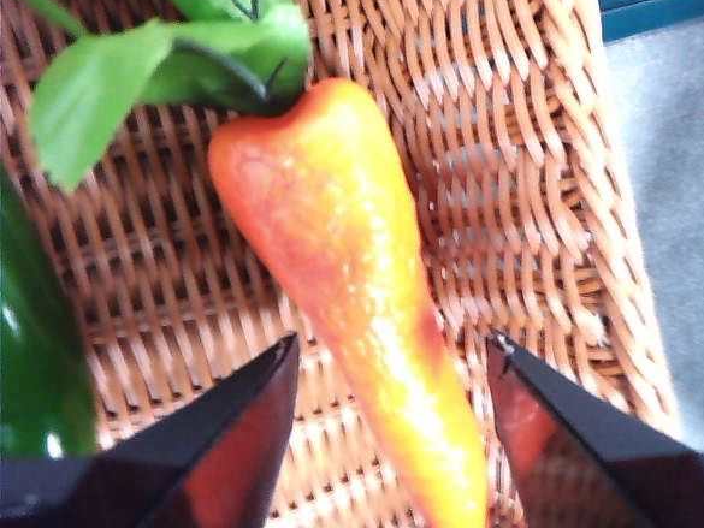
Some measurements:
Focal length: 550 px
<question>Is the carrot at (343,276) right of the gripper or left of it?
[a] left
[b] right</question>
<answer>[a]</answer>
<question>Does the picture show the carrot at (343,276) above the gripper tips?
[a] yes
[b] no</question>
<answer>[a]</answer>
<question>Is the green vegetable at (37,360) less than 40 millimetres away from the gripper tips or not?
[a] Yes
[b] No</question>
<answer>[b]</answer>
